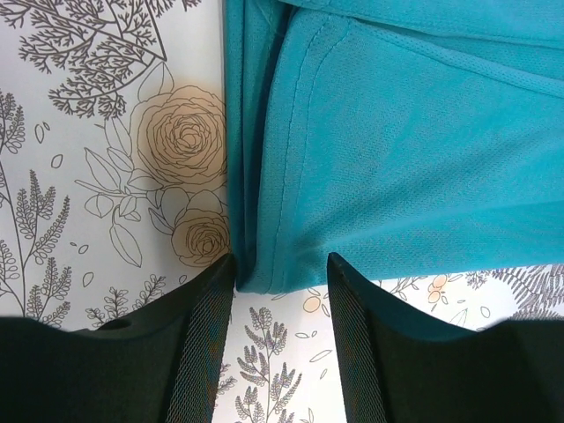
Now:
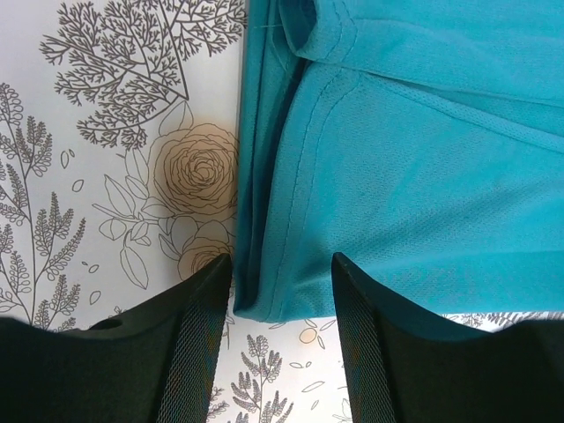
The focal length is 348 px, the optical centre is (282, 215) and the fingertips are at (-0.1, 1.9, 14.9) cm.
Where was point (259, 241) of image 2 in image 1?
[253, 209]
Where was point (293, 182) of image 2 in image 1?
[286, 144]
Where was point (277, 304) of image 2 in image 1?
[278, 274]
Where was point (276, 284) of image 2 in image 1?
[275, 253]
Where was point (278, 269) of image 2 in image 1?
[275, 237]
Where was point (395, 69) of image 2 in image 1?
[385, 11]
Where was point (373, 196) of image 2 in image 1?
[370, 155]
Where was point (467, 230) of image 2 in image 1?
[468, 185]
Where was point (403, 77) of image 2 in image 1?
[394, 21]
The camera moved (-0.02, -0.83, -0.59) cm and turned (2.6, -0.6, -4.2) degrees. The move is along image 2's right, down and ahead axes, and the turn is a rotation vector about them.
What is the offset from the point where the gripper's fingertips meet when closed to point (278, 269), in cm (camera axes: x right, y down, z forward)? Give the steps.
Same point in image 1: (275, 237)
Lens distortion: small
With the camera's turn undone = (275, 237) rotated by (-2.6, 0.6, 4.2) degrees = (276, 252)
Disparity in y = 252 − 269 = -17 px
Pixels from centre = 252 − 215 = 37 px
Depth = (focal length × move down − pixels from centre × move ahead) / disparity = (348 × (-0.83) − 37 × (-0.59)) / (-17) = (-288.84 − (-21.83)) / (-17) = -267.01 / (-17) = 15.7 cm
Right of the camera = (x − centre x) × depth / focal length = (278 − 282) × 15.7 / 348 = -0.2 cm
Down from the camera = (y − centre y) × depth / focal length = (269 − 215) × 15.7 / 348 = 2.4 cm
From the fingertips = (right, down, depth) − fingertips = (-0.2, 2.4, 15.7) − (-0.1, 1.9, 14.9) = (-0.1, 0.5, 0.8) cm
Between the fingers? yes
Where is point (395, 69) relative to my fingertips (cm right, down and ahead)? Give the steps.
Same point in image 1: (385, 11)
Lens distortion: small
With the camera's turn undone = (385, 11) rotated by (-2.6, 0.6, 4.2) degrees = (400, 39)
Disparity in y = 39 − 69 = -30 px
Pixels from centre = 39 − 215 = -176 px
Depth = (focal length × move down − pixels from centre × move ahead) / disparity = (348 × (-0.83) − (-176) × (-0.59)) / (-30) = (-288.84 − 103.84) / (-30) = -392.68 / (-30) = 13.1 cm
Right of the camera = (x − centre x) × depth / focal length = (395 − 282) × 13.1 / 348 = 4.3 cm
Down from the camera = (y − centre y) × depth / focal length = (69 − 215) × 13.1 / 348 = -5.5 cm
From the fingertips = (right, down, depth) − fingertips = (4.3, -5.5, 13.1) − (-0.1, 1.9, 14.9) = (4.4, -7.4, -1.8) cm
Between the fingers? no
